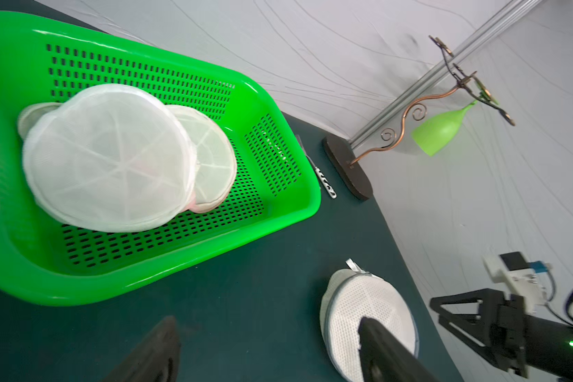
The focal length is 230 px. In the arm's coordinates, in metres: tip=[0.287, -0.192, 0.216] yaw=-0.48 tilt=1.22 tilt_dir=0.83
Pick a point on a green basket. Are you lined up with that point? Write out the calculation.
Green basket: at (19, 59)
Spot straight below the gripper: (149, 368)
Error right in the image ≈ -0.202 m
Error up in the image ≈ 0.219 m
Image right, in the arm's axes = (cos(yaw), sin(yaw)) = (cos(-0.48), sin(-0.48)) = (0.887, -0.462)
Image up, in the arm's axes = (-sin(yaw), cos(yaw)) = (0.462, 0.887)
Move = error right × image right + error up × image up = -0.202 × (0.887, -0.462) + 0.219 × (0.462, 0.887) = (-0.078, 0.288) m
Goal = tip + move = (0.287, -0.192) + (-0.078, 0.288) = (0.209, 0.096) m
Length of the move = √((-0.078)² + 0.288²) = 0.298 m
Lined up (within 0.02 m)? 0.298 ≥ 0.02, so no
